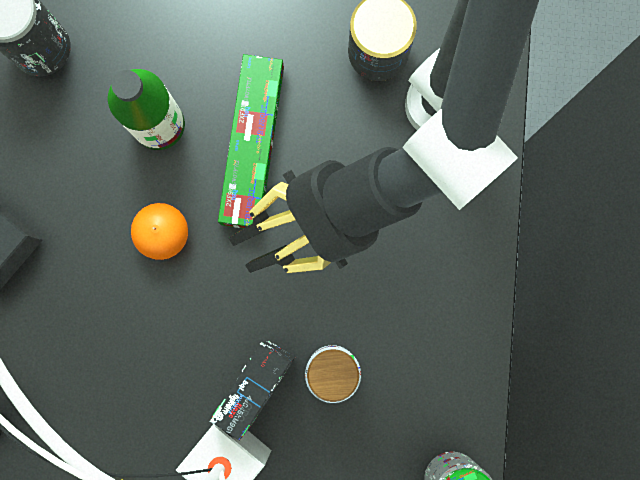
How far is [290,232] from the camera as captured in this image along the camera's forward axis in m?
1.183

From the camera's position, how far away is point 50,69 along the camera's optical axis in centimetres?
118.0

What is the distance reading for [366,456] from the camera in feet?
3.800

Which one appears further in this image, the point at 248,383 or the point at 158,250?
the point at 158,250

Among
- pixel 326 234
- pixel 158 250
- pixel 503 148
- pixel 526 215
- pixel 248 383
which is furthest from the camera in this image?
pixel 526 215

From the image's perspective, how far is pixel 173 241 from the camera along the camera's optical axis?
1.130 meters

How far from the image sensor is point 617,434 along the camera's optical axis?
4.242 feet

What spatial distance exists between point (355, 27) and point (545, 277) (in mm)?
851

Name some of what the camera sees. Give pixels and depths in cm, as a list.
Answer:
- can [381,38]: 109.1 cm
- bottle [146,108]: 103.7 cm

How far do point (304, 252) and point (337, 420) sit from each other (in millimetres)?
203

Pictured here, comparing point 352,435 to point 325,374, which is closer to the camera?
point 325,374

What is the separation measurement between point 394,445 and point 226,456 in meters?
0.229

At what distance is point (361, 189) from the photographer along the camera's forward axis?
0.800m

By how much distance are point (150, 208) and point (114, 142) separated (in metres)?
0.114

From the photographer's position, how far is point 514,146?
1.191m

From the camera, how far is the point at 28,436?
1163 millimetres

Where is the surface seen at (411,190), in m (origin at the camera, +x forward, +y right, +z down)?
(0.777, 0.072, -0.039)

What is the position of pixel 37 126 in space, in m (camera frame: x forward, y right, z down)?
(1.196, -0.343, -0.138)
